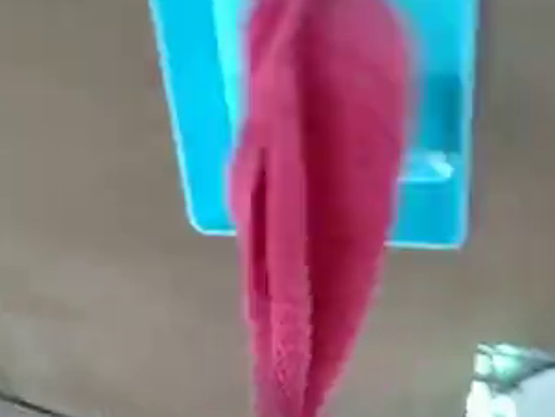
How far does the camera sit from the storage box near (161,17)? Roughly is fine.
Approx. 57 cm.

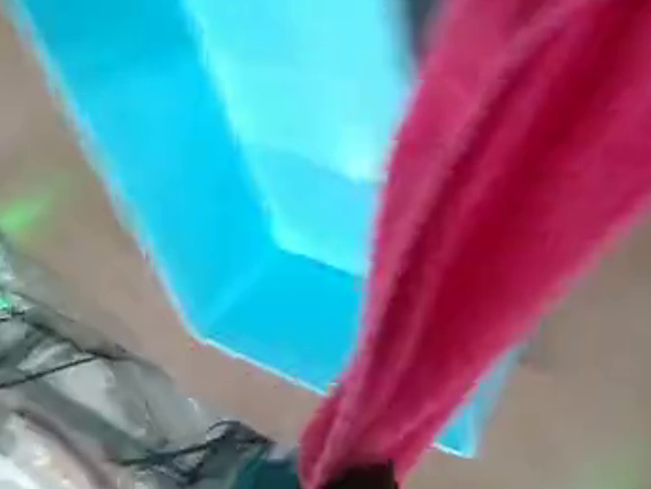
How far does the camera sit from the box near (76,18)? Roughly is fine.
Approx. 42 cm.

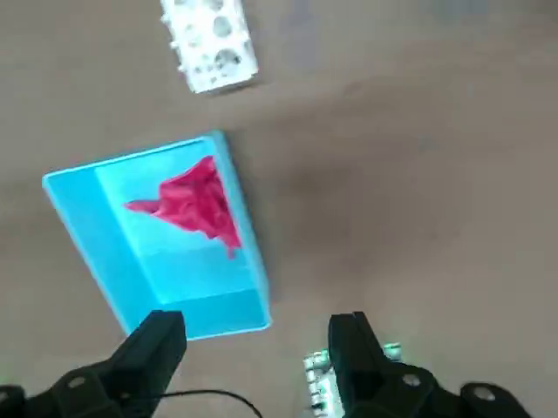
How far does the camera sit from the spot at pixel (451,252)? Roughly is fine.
Approx. 60 cm.

